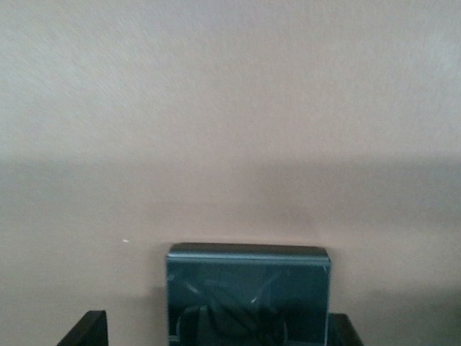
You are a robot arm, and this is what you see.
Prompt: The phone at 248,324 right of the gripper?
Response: yes

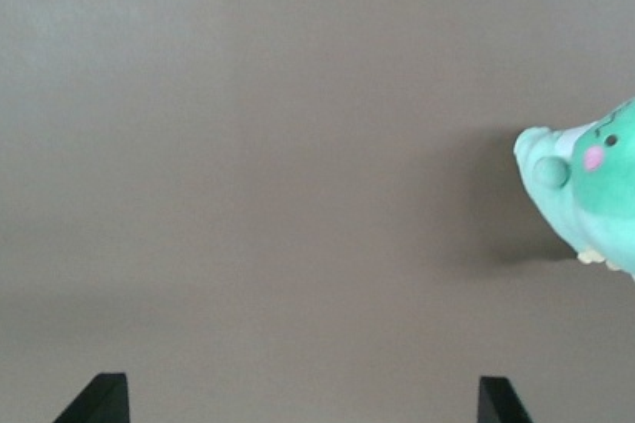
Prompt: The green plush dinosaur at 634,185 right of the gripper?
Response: yes

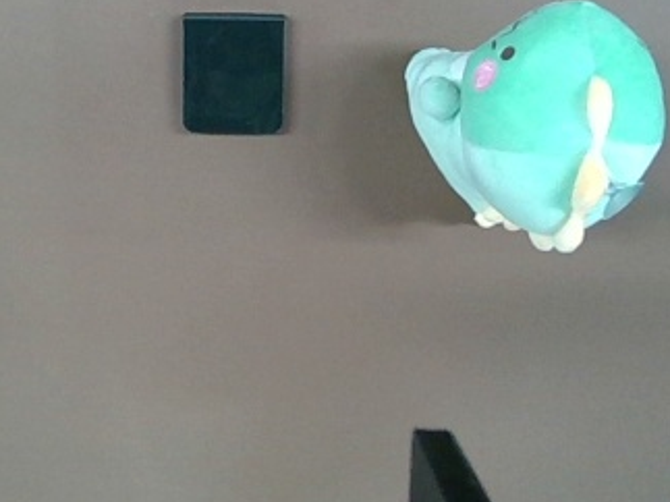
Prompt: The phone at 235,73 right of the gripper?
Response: yes

